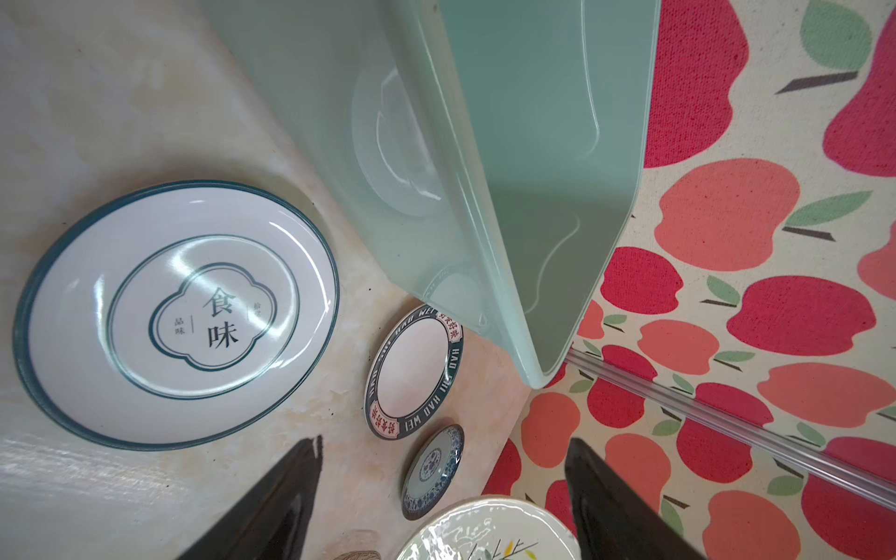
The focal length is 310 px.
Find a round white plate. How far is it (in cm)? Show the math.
Pixel: (178, 304)
Edges: (151, 188), (201, 442)
Span in pixels = √((201 - 151)² + (442 - 188)²) = 259 px
Physical span ≈ 17.1 cm
Depth = focal length × physical span / span in pixels = 310 × 17.1 / 259 = 20.5 cm
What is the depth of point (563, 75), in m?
0.30
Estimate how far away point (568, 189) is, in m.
0.38
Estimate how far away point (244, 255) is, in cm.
23.3
